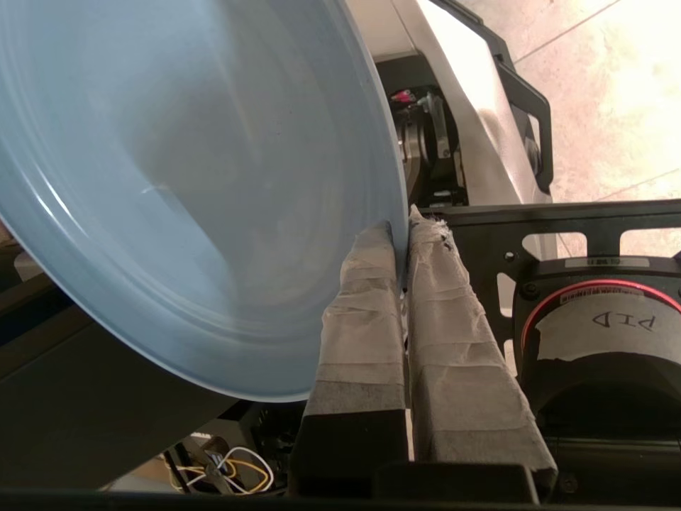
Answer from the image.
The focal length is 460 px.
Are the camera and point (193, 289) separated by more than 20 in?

No.

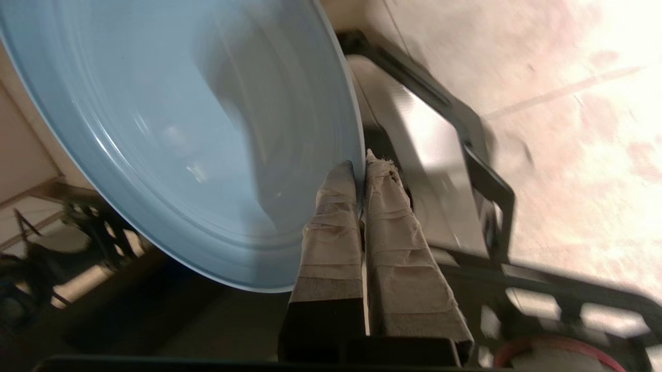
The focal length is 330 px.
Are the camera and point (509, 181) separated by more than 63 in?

No.

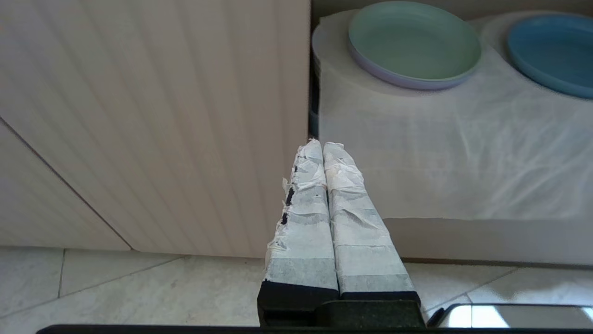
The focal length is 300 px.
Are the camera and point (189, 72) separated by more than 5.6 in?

Yes.

